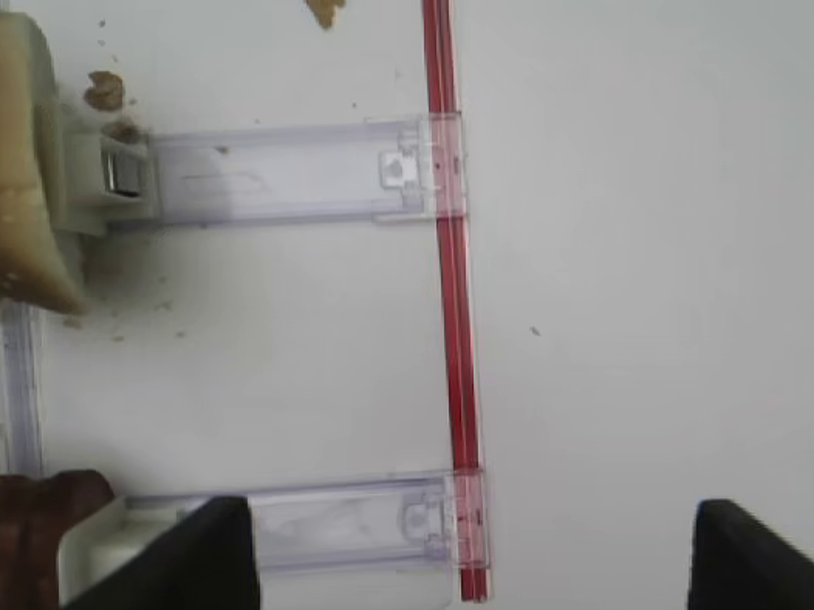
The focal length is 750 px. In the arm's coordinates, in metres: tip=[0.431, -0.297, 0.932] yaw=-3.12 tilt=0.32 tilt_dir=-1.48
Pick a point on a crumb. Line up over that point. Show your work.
Crumb: pixel (104, 96)
Where the gripper would land: (480, 408)
Gap right in the picture ≈ -0.139 m
Gap up in the picture ≈ 0.115 m
Picture right, in the arm's axes = (cos(yaw), sin(yaw)) = (cos(-3.12), sin(-3.12)) = (-1.000, -0.022)
Picture up, in the arm's axes = (-sin(yaw), cos(yaw)) = (0.022, -1.000)
Move = gap right · picture right + gap up · picture up = -0.139 · (-1.000, -0.022) + 0.115 · (0.022, -1.000) = (0.142, -0.112) m
Target = tip + move = (0.431, -0.297) + (0.142, -0.112) = (0.573, -0.409) m
Distance to move = √(0.142² + (-0.112)²) = 0.181 m
Lined up to begin with (within 0.02 m)? 0.181 ≥ 0.02, so no
